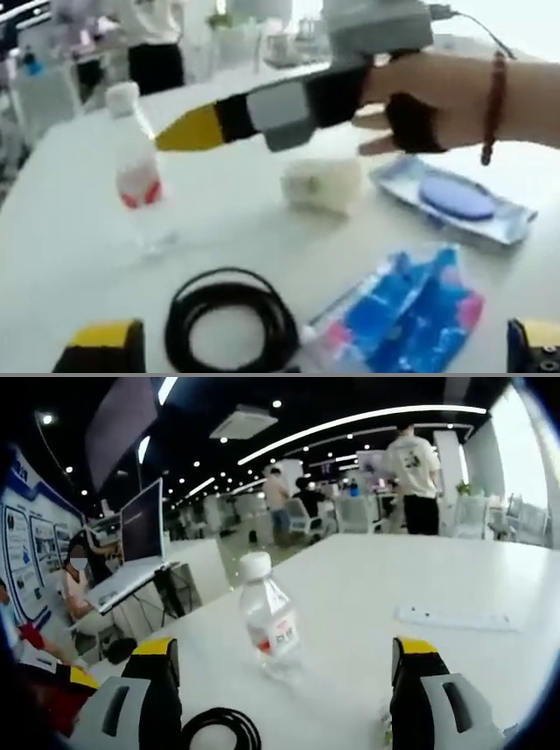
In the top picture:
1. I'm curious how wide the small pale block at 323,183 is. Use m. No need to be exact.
Approx. 0.06 metres
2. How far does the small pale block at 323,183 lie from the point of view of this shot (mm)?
Approx. 326 millimetres
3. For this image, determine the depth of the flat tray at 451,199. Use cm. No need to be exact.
Approx. 37 centimetres
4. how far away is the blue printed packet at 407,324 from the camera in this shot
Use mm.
Approx. 210 millimetres
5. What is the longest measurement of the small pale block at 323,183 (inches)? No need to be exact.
Approx. 3 inches
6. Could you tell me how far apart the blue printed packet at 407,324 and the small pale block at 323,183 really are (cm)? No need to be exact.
Approx. 17 centimetres
